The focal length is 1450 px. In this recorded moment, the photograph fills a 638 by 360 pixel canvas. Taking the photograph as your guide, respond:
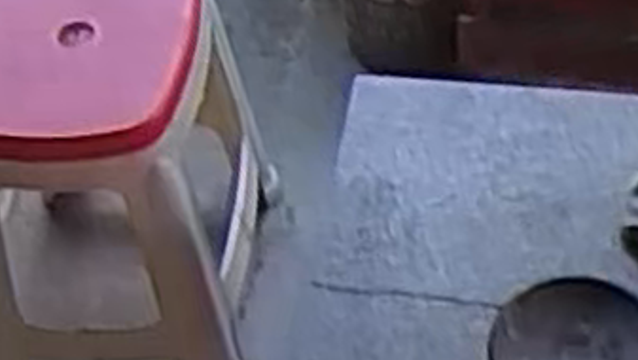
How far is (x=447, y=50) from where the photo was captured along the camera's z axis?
1.88 metres

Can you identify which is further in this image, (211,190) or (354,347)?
(211,190)

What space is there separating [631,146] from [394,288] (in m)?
0.29

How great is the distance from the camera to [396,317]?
1.35 metres

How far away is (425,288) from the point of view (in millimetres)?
1357

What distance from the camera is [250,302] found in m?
1.80

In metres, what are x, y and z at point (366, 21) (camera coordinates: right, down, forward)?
(0.063, -0.210, 1.924)

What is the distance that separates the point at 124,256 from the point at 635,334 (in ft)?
2.73

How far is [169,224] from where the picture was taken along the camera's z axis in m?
1.50

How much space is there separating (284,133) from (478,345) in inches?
25.16

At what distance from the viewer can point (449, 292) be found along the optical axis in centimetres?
135.0

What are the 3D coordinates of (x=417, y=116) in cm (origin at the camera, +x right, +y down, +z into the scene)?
(10.2, -6.6, 149.5)

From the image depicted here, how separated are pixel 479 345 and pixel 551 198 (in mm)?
195

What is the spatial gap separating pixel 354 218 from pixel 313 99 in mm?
524

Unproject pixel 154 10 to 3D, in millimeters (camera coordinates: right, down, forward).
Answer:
(-166, -172, 1481)

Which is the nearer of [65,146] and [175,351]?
[65,146]

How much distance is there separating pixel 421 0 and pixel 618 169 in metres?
0.49

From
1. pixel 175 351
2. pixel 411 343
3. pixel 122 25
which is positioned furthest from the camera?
pixel 175 351

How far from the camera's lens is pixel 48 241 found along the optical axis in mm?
1859

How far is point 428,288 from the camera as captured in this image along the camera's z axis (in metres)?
1.36

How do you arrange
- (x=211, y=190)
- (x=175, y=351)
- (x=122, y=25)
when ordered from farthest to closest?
(x=211, y=190)
(x=175, y=351)
(x=122, y=25)

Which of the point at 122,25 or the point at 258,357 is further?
the point at 258,357

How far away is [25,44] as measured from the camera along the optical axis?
4.804 ft
